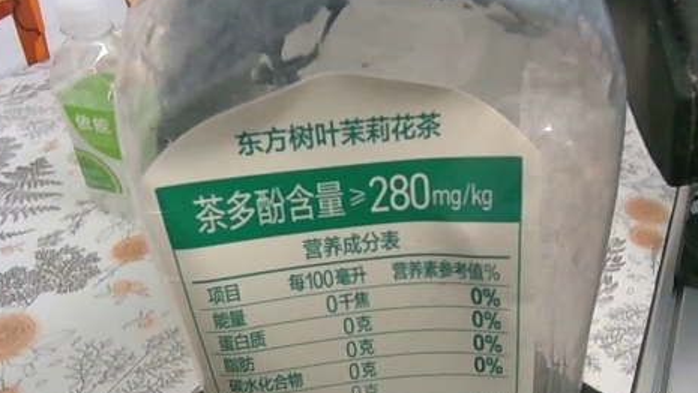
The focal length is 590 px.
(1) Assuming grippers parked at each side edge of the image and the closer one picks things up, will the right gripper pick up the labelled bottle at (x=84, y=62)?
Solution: No.
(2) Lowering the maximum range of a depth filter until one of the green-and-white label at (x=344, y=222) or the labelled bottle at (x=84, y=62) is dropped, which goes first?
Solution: The labelled bottle.
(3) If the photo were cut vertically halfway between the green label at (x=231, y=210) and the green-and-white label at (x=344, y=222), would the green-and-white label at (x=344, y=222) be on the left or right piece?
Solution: Right.
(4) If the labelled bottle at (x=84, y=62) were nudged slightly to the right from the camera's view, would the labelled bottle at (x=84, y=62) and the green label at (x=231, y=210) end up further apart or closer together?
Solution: Closer together.
